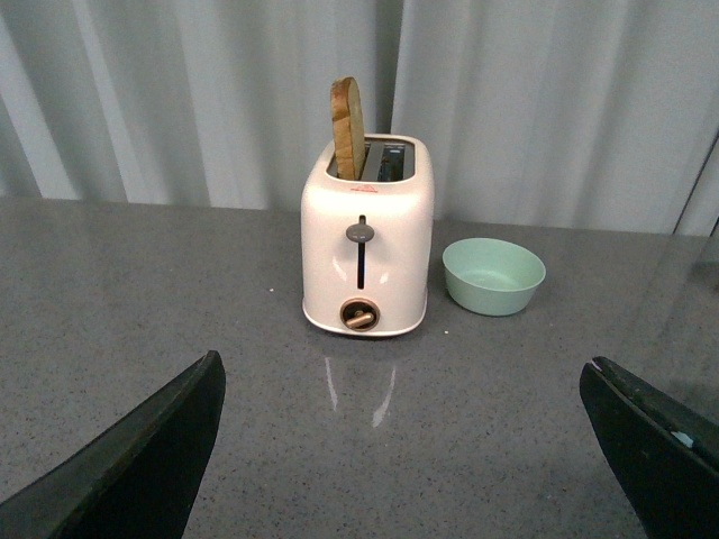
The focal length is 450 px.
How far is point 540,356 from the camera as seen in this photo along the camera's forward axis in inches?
18.21

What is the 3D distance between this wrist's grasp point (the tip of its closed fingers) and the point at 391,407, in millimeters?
316

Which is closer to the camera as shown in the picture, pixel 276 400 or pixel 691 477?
pixel 691 477

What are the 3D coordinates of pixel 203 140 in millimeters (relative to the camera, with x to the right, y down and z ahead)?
(-243, -212, 699)

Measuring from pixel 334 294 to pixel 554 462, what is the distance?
0.779 ft

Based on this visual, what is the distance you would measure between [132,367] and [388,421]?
0.839 feet

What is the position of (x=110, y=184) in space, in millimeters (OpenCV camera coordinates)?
(-432, -159, 774)

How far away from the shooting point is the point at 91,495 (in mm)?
60

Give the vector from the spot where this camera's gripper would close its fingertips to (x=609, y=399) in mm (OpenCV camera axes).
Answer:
(42, 4, -12)

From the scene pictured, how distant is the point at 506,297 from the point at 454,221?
0.910ft

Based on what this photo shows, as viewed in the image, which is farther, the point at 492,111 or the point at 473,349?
the point at 492,111

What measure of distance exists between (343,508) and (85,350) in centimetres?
31.6

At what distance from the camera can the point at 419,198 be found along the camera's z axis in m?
0.40

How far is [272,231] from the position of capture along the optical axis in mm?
692

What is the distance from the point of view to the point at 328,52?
597mm

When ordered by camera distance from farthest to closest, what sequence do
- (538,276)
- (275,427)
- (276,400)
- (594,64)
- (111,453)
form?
1. (594,64)
2. (538,276)
3. (276,400)
4. (275,427)
5. (111,453)

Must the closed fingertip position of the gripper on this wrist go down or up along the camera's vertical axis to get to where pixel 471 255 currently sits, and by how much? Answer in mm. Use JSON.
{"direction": "up", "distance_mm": 48}

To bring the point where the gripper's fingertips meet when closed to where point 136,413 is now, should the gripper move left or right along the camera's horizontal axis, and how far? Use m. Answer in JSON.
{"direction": "left", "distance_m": 0.047}

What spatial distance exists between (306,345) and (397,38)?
42.7cm

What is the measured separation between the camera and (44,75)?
667mm

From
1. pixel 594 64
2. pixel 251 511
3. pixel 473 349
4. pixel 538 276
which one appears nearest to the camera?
pixel 251 511

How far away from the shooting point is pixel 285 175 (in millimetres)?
738

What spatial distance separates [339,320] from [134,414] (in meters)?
0.38

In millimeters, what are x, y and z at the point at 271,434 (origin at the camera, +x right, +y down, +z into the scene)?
(-73, 132, 374)

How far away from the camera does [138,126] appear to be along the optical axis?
68.9 centimetres

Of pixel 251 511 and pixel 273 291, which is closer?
pixel 251 511

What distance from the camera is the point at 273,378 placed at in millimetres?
428
